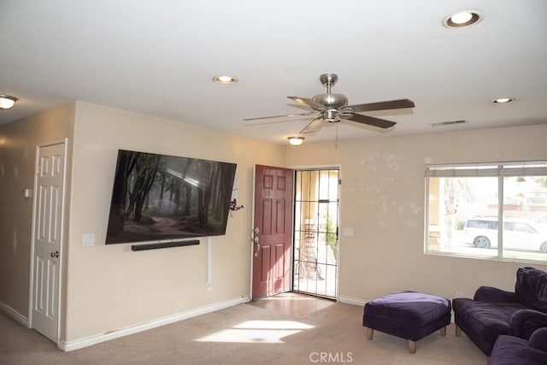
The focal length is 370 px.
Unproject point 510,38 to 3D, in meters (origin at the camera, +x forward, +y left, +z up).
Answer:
(2.14, -1.37, 0.83)

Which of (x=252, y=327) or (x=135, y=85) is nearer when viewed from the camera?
(x=135, y=85)

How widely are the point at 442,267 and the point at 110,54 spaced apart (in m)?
4.59

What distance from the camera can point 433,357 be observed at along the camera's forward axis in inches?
147

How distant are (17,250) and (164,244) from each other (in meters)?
1.86

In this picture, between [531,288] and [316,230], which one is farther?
[316,230]

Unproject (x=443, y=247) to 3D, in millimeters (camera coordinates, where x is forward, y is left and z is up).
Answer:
(5070, -2316, -887)

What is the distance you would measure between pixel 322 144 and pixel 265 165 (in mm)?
1001

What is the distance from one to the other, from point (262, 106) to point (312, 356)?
2557 mm

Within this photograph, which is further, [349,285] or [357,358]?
[349,285]

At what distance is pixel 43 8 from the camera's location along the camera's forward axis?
6.38ft

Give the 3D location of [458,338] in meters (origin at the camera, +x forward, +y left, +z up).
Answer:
(4.25, -2.12, -1.78)

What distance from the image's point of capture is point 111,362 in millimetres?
3447

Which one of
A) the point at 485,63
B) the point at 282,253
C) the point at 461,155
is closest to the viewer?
the point at 485,63

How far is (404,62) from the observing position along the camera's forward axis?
8.44 feet

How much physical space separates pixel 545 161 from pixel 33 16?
5089 millimetres

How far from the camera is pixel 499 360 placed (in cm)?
267

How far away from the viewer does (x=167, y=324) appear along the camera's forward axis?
4.53 meters

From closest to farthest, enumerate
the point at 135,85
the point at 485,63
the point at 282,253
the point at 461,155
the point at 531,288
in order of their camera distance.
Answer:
the point at 485,63 < the point at 135,85 < the point at 531,288 < the point at 461,155 < the point at 282,253

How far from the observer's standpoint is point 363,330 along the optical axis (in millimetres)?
4453

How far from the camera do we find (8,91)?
349cm

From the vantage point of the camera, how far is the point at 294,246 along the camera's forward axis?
21.2ft

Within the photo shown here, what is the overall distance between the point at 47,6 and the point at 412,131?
4321 mm
